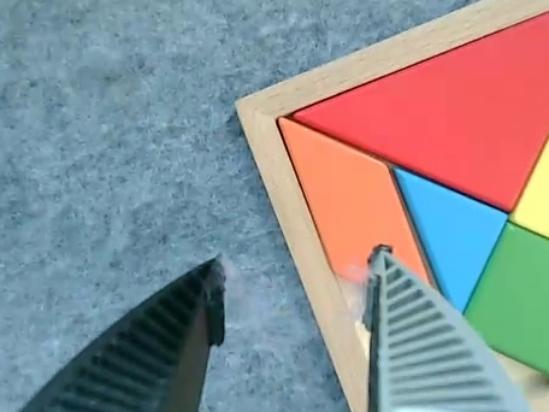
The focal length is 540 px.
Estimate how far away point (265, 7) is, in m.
0.17
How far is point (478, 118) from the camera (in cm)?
15.2
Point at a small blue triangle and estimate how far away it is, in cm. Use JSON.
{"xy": [459, 229], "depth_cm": 15.2}
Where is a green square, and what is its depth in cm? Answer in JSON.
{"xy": [541, 301], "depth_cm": 15.0}
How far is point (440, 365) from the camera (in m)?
0.09
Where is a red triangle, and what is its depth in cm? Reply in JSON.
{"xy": [466, 117], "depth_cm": 15.3}
